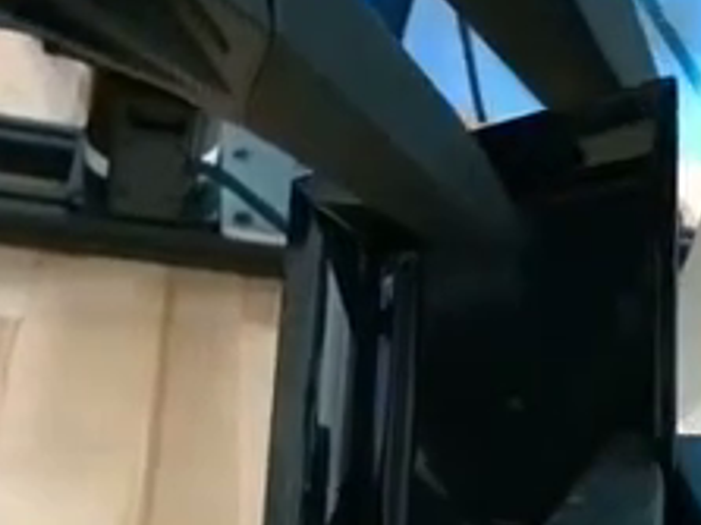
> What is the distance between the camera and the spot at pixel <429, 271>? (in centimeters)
13.7
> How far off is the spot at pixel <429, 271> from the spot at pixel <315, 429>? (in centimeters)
2.5
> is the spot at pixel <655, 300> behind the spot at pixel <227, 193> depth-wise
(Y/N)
N
